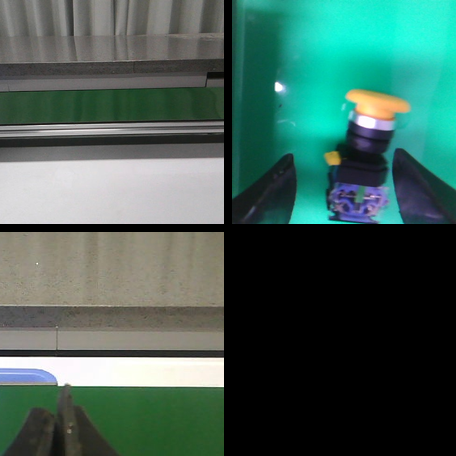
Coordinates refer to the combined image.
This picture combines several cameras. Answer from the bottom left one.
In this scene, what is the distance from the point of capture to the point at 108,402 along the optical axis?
448 millimetres

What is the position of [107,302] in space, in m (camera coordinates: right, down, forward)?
(-0.008, -0.065, 0.616)

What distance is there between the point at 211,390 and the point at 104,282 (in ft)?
0.93

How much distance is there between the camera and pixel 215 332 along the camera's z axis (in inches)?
25.70

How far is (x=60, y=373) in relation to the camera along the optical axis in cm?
60.4

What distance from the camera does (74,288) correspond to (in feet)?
2.13

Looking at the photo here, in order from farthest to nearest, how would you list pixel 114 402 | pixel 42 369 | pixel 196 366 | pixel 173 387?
pixel 196 366
pixel 42 369
pixel 173 387
pixel 114 402

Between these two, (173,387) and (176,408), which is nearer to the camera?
(176,408)

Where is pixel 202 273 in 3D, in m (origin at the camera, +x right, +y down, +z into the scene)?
(0.159, -0.125, 0.743)

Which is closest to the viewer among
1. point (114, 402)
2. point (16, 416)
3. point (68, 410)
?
point (68, 410)

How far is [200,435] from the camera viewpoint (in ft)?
1.37

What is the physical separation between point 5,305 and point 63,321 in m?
0.09

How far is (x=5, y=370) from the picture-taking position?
0.54m

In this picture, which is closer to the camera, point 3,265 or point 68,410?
point 68,410

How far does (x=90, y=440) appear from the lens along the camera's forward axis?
9.1 centimetres

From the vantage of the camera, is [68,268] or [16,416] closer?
[16,416]

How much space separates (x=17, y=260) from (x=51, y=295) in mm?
173

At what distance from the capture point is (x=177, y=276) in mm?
728

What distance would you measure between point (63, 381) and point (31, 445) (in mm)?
503

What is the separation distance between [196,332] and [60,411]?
0.56 meters

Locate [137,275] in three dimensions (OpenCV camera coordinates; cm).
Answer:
(4.3, -12.2, 72.0)

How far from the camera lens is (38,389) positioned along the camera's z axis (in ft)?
1.50

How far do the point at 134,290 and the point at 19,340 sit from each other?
20.3cm
